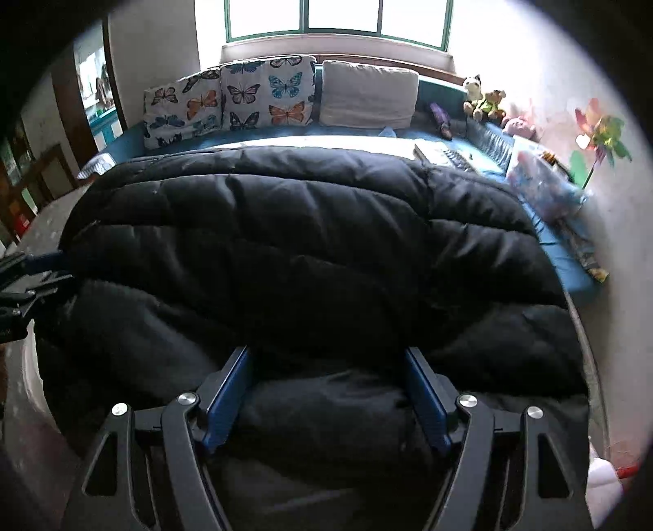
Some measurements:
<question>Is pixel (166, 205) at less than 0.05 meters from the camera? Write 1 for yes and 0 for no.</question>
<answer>0</answer>
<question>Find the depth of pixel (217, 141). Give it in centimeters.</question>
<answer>116.2</answer>
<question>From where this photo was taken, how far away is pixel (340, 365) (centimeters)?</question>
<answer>10.1</answer>
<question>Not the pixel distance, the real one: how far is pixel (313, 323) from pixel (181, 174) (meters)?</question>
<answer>0.105</answer>
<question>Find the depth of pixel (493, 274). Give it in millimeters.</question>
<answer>96</answer>
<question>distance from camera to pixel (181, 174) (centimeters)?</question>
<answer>10.8</answer>
